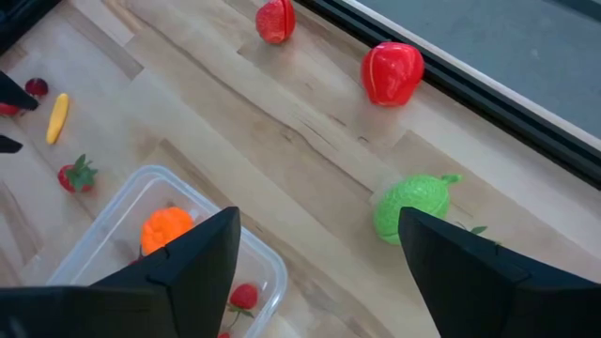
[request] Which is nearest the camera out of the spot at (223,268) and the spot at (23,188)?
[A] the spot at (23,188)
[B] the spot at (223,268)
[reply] [B]
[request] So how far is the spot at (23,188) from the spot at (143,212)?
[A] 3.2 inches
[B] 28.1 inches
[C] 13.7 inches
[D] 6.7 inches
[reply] [D]
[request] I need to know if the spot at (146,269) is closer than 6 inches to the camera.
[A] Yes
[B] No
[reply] [A]
